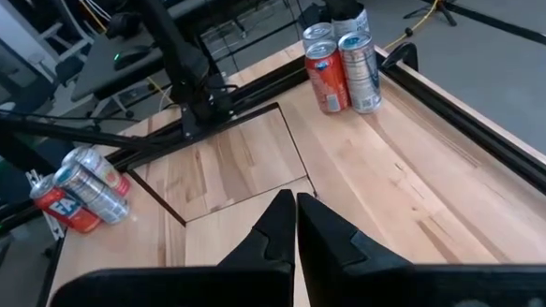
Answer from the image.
1. Give the depth of the point at (257,237) relative to the camera. A rough figure will do.
approx. 69 millimeters
2. Find the real distance, not the image one, between the point at (257,237) and the point at (198,15). A rough figure will do.
approx. 992 millimeters
3. For this image, determine the depth of the point at (464,55). A rough figure will do.
approx. 1820 millimeters
4. Determine whether the point at (347,81) is located at a distance greater than 200 millimeters from the camera. Write 1 for yes and 0 for no.
1
